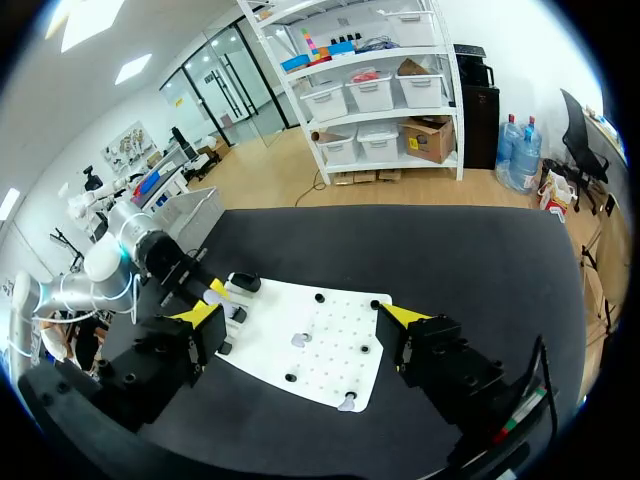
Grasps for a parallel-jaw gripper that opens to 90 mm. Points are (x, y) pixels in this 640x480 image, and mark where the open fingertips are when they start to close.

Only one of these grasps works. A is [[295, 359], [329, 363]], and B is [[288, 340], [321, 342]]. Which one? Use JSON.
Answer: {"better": "B", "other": "misses"}

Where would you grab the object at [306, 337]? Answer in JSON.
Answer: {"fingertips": [[299, 325], [311, 360]]}

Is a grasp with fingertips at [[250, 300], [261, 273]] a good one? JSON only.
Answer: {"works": true}

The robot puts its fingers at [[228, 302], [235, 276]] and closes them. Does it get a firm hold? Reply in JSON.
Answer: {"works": false, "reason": "slips"}

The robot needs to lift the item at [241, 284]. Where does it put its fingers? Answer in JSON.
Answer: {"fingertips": [[253, 299], [258, 272]]}

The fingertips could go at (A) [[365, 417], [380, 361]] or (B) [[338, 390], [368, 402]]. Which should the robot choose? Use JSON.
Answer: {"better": "B", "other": "misses"}

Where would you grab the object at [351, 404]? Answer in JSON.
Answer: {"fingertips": [[335, 398], [366, 402]]}

